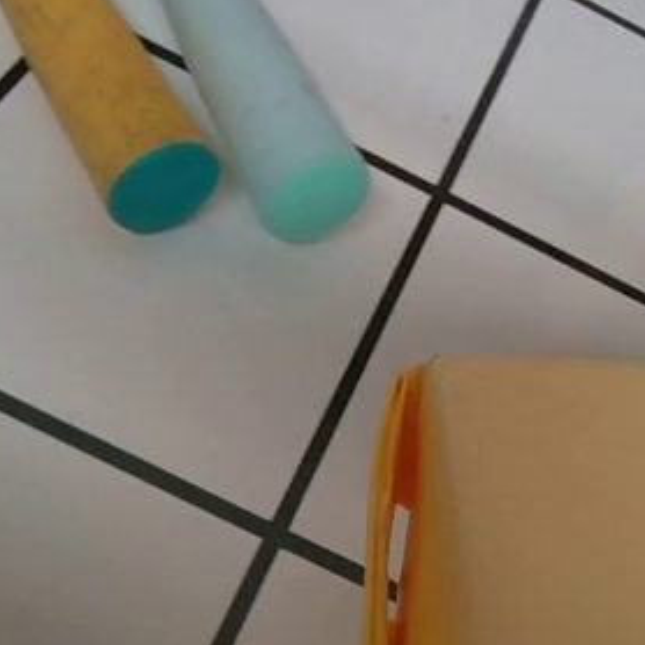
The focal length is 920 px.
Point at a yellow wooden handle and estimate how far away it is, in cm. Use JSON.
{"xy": [145, 154], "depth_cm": 18.0}
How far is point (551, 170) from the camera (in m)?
0.244
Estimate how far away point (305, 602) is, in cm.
17.4
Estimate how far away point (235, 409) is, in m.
0.188
